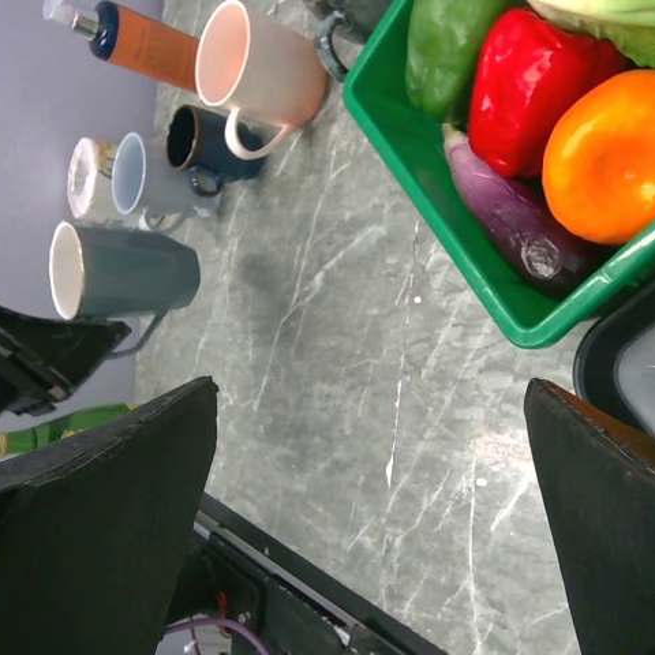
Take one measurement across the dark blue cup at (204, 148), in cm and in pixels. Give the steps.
Physical size ≈ 8.6 cm
Endpoints: (174, 113), (233, 180)
Size in pixels = sqrt((233 - 174)^2 + (180 - 113)^2) = 89 px
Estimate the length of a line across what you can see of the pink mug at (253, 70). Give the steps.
Physical size ≈ 9.9 cm
Endpoints: (211, 105), (299, 35)
Size in pixels = sqrt((299 - 211)^2 + (105 - 35)^2) = 112 px
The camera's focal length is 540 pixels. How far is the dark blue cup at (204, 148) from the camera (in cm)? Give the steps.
Depth = focal length * physical size / size in pixels = 540 * 8.6 / 89 = 52.2 cm
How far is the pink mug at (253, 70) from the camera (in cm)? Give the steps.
Depth = focal length * physical size / size in pixels = 540 * 9.9 / 112 = 47.7 cm
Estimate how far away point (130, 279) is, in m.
0.454
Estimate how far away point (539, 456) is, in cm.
13.4
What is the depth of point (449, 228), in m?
0.322
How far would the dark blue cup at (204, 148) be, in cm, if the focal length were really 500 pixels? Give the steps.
Depth = focal length * physical size / size in pixels = 500 * 8.6 / 89 = 48.3 cm
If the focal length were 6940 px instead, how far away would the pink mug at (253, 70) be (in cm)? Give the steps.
Depth = focal length * physical size / size in pixels = 6940 * 9.9 / 112 = 613.4 cm
